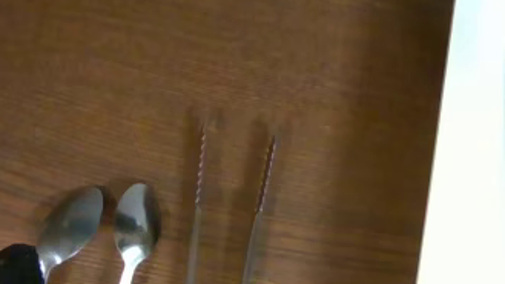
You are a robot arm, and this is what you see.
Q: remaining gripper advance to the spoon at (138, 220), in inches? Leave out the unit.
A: 5.7
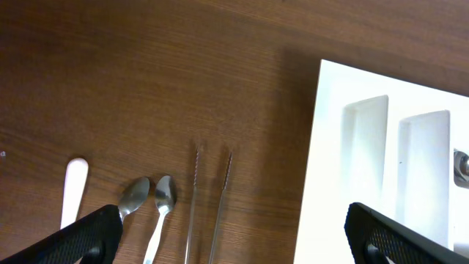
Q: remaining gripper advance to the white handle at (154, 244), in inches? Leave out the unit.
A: 4.4
